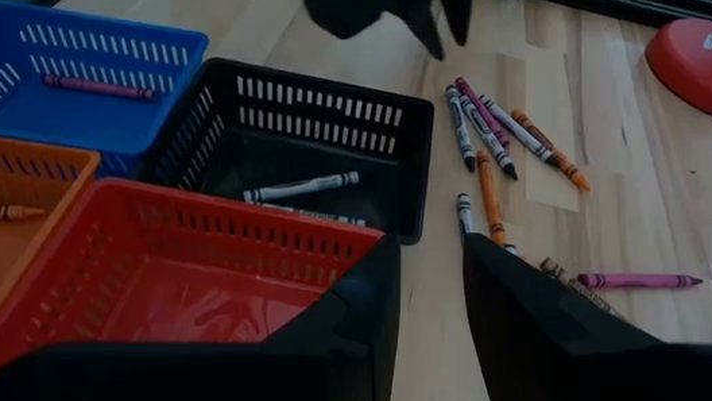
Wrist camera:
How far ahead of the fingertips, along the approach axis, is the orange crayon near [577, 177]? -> 0.224 meters in the pointing direction.
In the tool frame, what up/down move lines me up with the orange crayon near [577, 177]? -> Move the gripper 0.064 meters down.
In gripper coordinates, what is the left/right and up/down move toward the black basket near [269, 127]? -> Shift 0.098 meters left and 0.023 meters down.
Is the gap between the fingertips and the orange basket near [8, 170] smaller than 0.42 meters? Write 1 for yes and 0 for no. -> 1
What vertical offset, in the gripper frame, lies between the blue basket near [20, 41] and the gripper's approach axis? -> 0.038 meters up relative to the gripper axis.
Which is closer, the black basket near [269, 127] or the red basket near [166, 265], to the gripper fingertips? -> Looks like the red basket.
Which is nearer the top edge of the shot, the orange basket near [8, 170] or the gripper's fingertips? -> The orange basket near [8, 170] is closer to the top edge than the gripper's fingertips.
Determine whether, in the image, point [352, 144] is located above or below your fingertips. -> In the image, point [352, 144] is above the fingertips.
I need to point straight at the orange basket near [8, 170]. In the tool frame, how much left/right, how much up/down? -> Move 0.218 meters left and 0.024 meters down.
